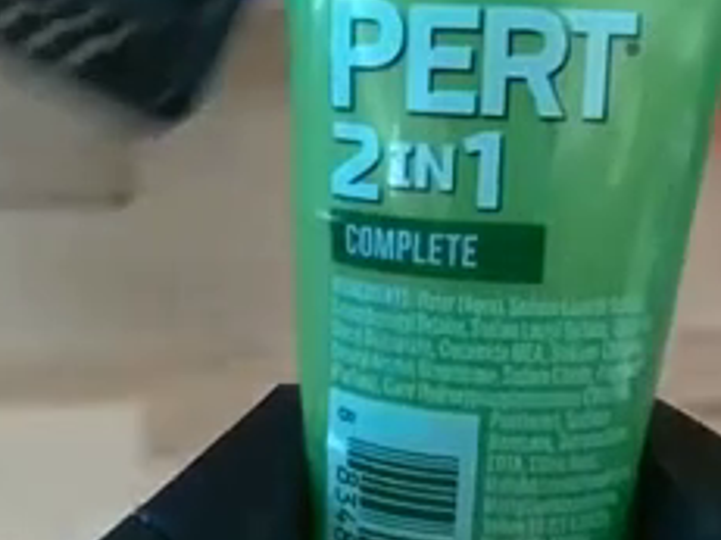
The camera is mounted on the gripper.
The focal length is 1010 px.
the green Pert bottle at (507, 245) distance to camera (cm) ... 7.3
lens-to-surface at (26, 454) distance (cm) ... 22.9
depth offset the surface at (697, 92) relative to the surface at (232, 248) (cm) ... -15.0
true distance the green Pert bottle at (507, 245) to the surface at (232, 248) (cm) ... 15.6
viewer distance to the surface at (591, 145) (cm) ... 7.2
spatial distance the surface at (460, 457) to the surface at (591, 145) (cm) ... 2.5
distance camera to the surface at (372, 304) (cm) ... 7.7
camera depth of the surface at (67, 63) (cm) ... 16.9
